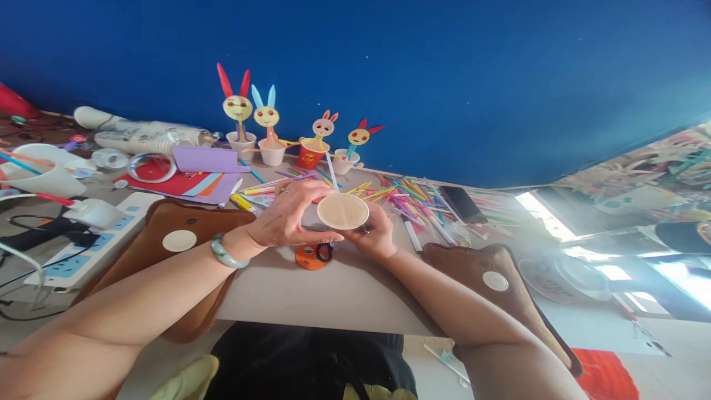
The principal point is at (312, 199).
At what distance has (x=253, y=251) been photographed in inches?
9.39

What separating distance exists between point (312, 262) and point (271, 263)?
7.3 cm

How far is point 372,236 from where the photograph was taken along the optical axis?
27.8 cm

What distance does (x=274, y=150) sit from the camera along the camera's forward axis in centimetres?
44.6

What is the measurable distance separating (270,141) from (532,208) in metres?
0.877

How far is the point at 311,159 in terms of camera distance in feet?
1.531

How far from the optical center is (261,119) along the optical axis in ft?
1.275

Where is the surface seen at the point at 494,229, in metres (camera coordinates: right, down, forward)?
(0.480, 0.104, 0.468)

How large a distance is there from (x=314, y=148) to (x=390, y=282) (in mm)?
417

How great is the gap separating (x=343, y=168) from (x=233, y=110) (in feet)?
1.019

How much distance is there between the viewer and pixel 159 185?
36.6 centimetres

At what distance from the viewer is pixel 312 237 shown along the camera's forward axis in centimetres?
22.5

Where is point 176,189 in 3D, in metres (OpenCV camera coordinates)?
(-0.285, -0.029, 0.369)

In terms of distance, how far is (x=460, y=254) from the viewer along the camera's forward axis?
0.347 metres

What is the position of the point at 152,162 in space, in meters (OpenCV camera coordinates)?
(-0.349, -0.108, 0.384)

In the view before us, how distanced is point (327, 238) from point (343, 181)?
0.313 m

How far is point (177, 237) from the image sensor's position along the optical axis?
0.246 m
